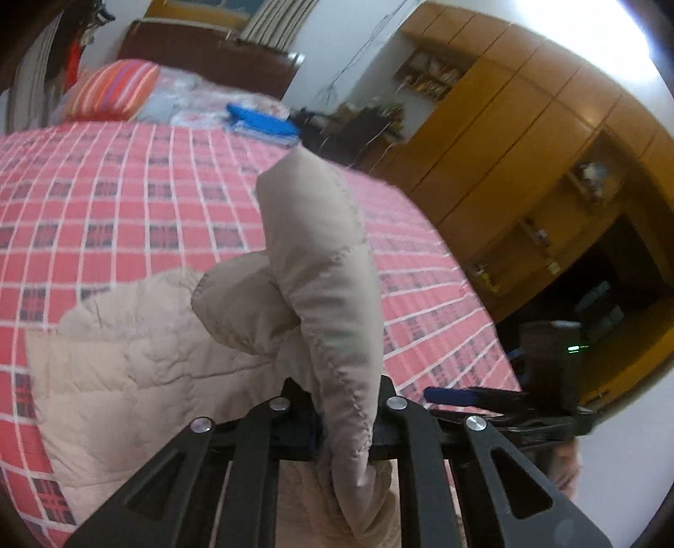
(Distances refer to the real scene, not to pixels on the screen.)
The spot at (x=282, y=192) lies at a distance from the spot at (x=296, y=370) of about 0.06 metres.
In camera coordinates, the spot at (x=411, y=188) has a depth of 1.85 metres.
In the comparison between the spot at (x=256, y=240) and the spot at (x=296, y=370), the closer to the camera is the spot at (x=296, y=370).
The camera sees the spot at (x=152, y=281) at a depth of 0.22 metres.
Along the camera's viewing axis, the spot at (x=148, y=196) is 0.29 metres out.
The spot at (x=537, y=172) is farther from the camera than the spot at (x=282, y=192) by 1.02 metres.
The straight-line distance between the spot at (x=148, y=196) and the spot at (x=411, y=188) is 1.89 metres.
